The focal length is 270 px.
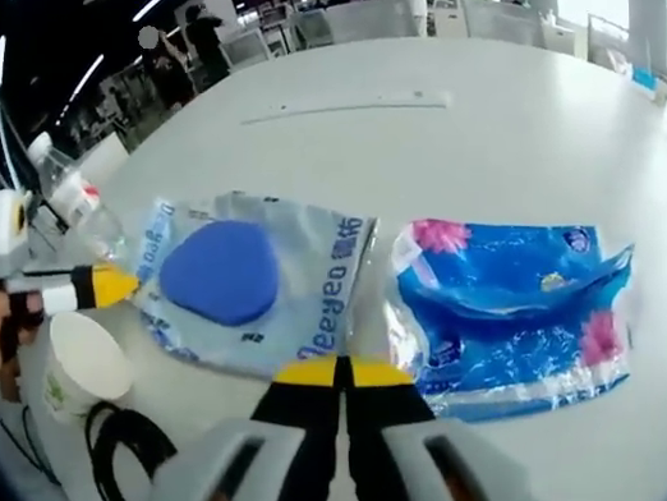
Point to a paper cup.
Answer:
[83,362]

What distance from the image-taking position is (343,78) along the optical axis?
1.315 ft

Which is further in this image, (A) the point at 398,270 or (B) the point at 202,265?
(B) the point at 202,265

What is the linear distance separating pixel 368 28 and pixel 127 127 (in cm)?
479.6

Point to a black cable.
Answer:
[124,441]

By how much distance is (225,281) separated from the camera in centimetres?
16.2

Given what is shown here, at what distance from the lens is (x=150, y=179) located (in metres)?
0.352

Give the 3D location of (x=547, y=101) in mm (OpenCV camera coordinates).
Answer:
(299, -205, 240)

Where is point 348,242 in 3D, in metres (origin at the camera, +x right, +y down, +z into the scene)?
(0.008, -0.005, 0.153)

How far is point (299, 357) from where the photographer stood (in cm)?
12.2

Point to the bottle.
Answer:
(79,205)

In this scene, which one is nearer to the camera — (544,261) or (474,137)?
(544,261)

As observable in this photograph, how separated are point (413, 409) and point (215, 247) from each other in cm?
16.5

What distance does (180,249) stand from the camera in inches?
7.55

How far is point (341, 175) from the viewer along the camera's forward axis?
220mm

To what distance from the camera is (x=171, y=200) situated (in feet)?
0.915

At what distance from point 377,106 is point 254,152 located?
16.0 cm

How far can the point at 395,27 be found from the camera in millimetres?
997

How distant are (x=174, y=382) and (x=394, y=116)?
1.048 feet

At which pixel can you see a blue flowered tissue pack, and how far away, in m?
(507,300), 0.097 m

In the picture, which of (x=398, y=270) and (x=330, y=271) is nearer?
(x=398, y=270)
